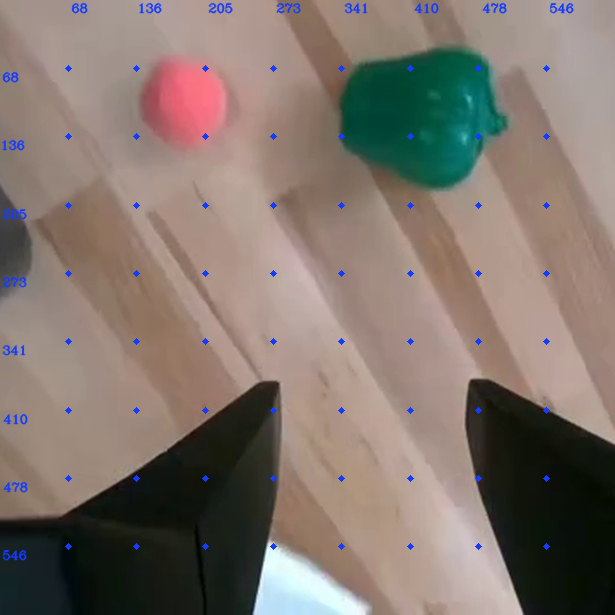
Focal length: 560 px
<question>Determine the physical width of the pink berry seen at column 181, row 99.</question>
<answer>approximately 3.2 centimetres</answer>
